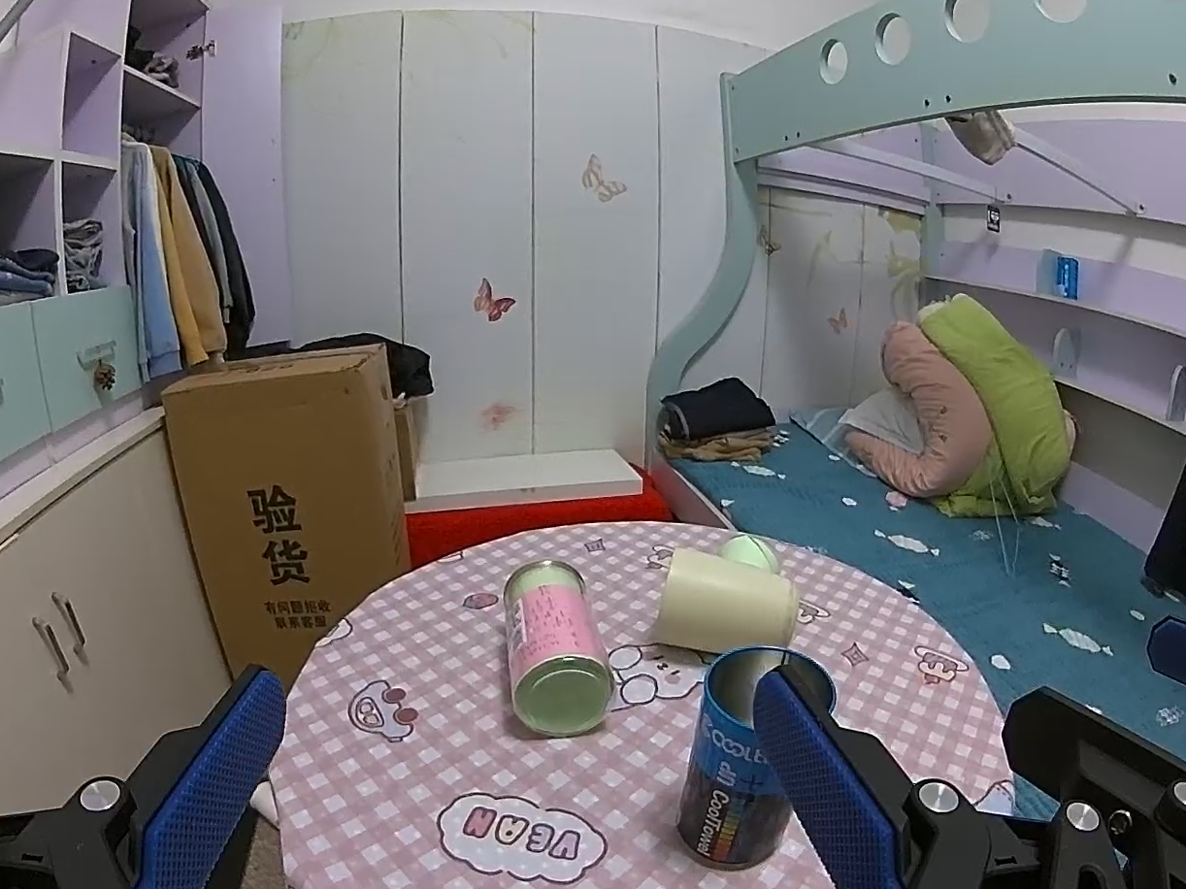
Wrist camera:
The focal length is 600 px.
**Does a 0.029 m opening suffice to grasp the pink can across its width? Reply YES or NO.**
NO

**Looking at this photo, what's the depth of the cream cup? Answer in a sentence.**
It's about 0.415 m away.

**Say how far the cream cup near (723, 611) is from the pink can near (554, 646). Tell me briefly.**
About 0.138 m, straight-line.

